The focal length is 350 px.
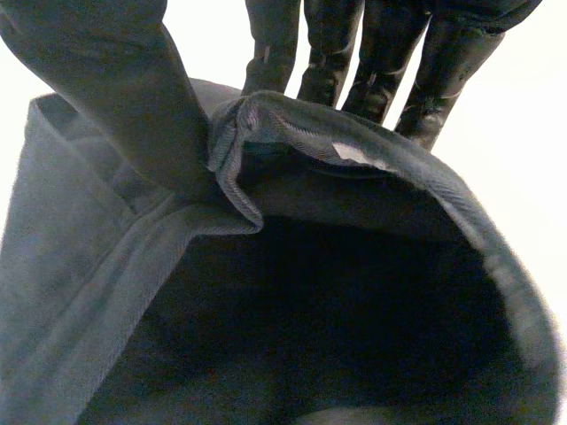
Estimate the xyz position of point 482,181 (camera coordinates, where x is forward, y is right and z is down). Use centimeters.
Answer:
(66.7, 38.9, -5.3)

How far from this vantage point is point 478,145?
26.19 inches

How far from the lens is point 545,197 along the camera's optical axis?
608mm

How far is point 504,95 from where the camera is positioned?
0.632 m

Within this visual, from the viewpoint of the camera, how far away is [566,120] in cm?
58.3

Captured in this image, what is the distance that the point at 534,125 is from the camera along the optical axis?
60.9 cm

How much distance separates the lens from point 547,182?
1.986 ft

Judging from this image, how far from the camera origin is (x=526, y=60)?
0.609 metres

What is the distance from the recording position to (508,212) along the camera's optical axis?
2.111 feet

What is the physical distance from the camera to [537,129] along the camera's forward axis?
23.90 inches
